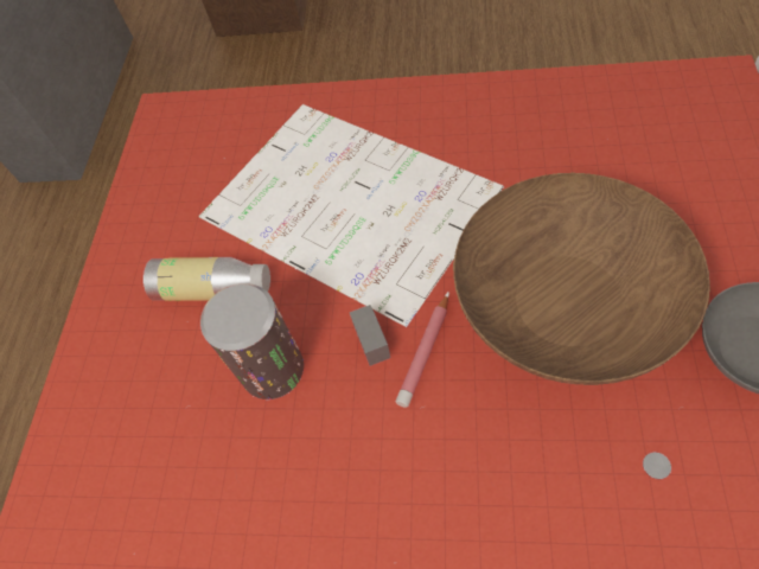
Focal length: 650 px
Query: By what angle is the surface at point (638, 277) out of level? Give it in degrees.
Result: about 30°
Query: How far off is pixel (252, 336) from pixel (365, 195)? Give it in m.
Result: about 0.282 m
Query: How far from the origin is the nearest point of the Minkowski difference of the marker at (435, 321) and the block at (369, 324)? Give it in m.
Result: about 0.023 m
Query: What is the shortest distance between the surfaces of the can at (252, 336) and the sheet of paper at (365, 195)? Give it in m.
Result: about 0.078 m
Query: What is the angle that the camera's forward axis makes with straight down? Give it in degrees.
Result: about 32°
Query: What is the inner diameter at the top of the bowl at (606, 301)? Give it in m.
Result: about 0.227 m
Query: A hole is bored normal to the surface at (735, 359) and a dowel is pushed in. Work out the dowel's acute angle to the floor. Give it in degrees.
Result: about 90°
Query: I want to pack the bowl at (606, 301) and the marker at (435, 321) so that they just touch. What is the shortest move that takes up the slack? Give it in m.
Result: about 0.034 m
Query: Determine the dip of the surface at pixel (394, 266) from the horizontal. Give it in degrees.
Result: about 0°
